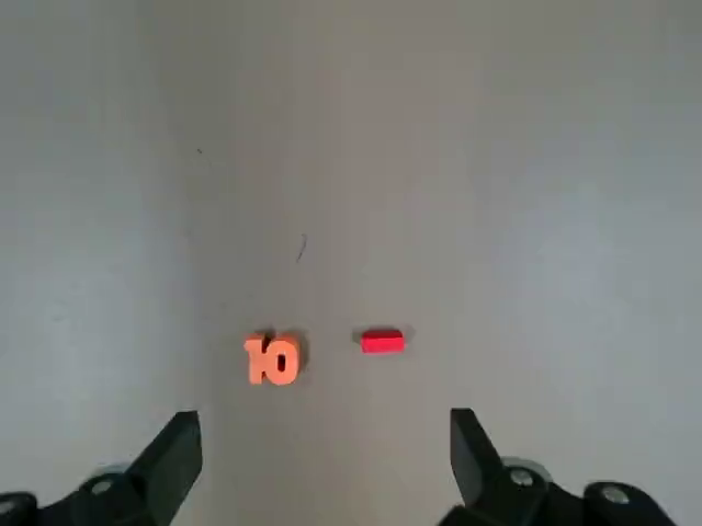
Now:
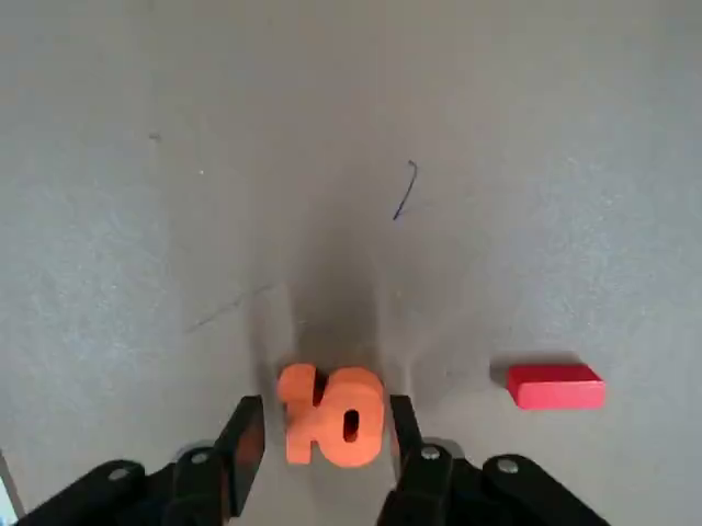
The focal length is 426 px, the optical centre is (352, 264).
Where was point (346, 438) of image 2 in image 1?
[279, 369]
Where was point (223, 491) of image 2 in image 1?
on the gripper
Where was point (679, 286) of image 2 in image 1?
[439, 290]
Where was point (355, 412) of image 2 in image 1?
[283, 355]
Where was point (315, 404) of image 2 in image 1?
[263, 353]
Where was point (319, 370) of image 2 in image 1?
[266, 336]
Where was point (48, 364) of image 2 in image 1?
[131, 338]
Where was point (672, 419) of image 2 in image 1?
[450, 358]
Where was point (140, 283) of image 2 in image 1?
[177, 296]
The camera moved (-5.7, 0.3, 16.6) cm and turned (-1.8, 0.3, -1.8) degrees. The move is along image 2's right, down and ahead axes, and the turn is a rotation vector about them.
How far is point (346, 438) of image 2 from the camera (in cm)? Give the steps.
Same point in image 1: (279, 369)
Lens distortion: small
With the camera's turn undone = (279, 369) rotated by (1.8, -0.3, 1.8) degrees = (274, 353)
Parallax in y = 353 - 438 = -85 px
Pixels from centre = 353 - 264 = 89 px
Depth = (focal length * move down - pixels from centre * move ahead) / parallax = (426 * 0.3 - 89 * 16.6) / (-85) = (127.8 - 1477.4) / (-85) = -1349.6 / (-85) = 15.9 cm
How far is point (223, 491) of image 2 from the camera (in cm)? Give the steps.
Same point in image 1: it moves with the camera, so can't triangulate
Depth ~ 10.4 cm
